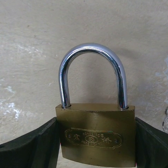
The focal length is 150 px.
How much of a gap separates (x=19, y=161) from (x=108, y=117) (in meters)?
0.066

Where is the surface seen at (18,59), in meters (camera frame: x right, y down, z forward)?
(-0.068, -0.026, 0.166)

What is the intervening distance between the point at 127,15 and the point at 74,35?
0.056 m

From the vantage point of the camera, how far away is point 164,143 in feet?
0.239

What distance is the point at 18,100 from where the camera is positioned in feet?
0.571

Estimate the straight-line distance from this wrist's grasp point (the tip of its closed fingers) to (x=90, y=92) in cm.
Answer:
3.5

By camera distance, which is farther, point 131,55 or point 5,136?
point 5,136

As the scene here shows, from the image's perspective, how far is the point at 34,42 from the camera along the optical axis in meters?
0.161

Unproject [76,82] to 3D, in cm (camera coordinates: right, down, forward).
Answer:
(-0.8, -0.2, 16.4)

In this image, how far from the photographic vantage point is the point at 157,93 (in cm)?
15.7

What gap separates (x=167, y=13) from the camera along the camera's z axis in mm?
142

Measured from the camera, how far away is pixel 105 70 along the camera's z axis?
0.520 ft

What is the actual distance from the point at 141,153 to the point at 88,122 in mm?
45

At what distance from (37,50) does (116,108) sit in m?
0.102

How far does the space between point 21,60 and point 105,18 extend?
0.316 ft

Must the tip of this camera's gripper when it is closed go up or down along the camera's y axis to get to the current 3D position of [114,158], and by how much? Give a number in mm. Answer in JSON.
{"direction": "down", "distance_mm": 22}

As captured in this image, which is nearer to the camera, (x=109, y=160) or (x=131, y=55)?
(x=109, y=160)

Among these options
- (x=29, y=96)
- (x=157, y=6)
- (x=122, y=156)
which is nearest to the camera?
(x=122, y=156)

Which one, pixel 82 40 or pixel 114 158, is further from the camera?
pixel 82 40

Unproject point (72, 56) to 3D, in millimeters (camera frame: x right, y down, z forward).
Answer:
(-9, -21, 122)

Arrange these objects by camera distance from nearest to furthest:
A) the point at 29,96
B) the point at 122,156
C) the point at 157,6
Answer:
the point at 122,156 < the point at 157,6 < the point at 29,96

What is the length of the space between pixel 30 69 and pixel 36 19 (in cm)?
5.0

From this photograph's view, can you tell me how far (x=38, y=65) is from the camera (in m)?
0.165

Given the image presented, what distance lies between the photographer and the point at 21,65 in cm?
16.7

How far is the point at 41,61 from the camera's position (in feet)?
0.537

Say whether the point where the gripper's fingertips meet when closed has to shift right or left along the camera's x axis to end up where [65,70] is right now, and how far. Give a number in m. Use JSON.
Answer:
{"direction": "left", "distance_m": 0.027}

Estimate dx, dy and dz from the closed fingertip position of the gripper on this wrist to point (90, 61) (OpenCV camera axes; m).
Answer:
(-0.005, -0.061, 0.013)
